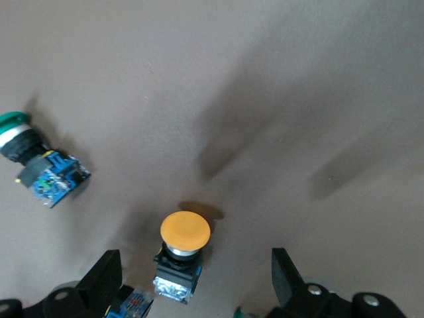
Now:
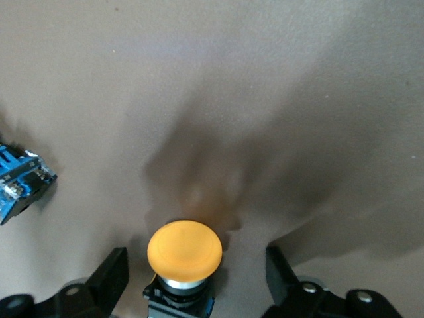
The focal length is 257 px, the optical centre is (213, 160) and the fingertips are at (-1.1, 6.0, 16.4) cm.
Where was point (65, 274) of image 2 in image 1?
[93, 248]
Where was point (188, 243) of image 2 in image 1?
[187, 226]
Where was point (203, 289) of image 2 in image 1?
[196, 258]
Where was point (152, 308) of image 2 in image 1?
[159, 270]
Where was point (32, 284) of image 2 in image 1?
[64, 258]
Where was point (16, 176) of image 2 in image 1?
[65, 174]
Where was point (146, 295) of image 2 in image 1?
[155, 261]
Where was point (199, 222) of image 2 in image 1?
[195, 213]
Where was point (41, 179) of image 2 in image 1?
[81, 177]
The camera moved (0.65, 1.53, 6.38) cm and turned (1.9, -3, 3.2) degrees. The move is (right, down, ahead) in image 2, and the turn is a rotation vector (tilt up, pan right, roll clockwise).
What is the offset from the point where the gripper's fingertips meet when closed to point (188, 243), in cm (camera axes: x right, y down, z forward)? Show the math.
In image 1: (187, 226)
Lens distortion: small
Without the rotation = (187, 226) rotated by (-1.9, 3, -3.2) degrees = (204, 236)
Parallax in x = 204 - 188 = 16 px
Pixels from centre = 204 - 213 = -9 px
Depth = (focal length * move right - pixels from centre * move ahead) / parallax = (257 * 0.65 - (-9) * 6.38) / 16 = (167.05 - (-57.42)) / 16 = 224.47 / 16 = 14.0 cm
Right of the camera = (x - centre x) * depth / focal length = (188 - 213) * 14.0 / 257 = -1.4 cm
Down from the camera = (y - centre y) * depth / focal length = (243 - 160) * 14.0 / 257 = 4.5 cm
Offset = (right, down, depth) - fingertips = (-1.4, 4.5, 14.0) - (-1.1, 6.0, 16.4) = (-0.3, -1.5, -2.4) cm
If I closed now, would that point be between the fingertips? maybe
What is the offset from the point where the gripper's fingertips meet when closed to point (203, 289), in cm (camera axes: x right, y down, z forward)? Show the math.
In image 1: (196, 258)
Lens distortion: small
Without the rotation = (196, 258) rotated by (-1.9, 3, -3.2) degrees = (215, 268)
Parallax in y = 268 - 289 = -21 px
Pixels from centre = 268 - 160 = 108 px
Depth = (focal length * move down - pixels from centre * move ahead) / parallax = (257 * 1.53 - 108 * 6.38) / (-21) = (393.21 - 689.04) / (-21) = -295.83 / (-21) = 14.1 cm
Right of the camera = (x - centre x) * depth / focal length = (203 - 213) * 14.1 / 257 = -0.5 cm
Down from the camera = (y - centre y) * depth / focal length = (289 - 160) * 14.1 / 257 = 7.1 cm
Offset = (right, down, depth) - fingertips = (-0.5, 7.1, 14.1) - (-1.1, 6.0, 16.4) = (0.6, 1.1, -2.3) cm
If I closed now, would that point be between the fingertips? yes
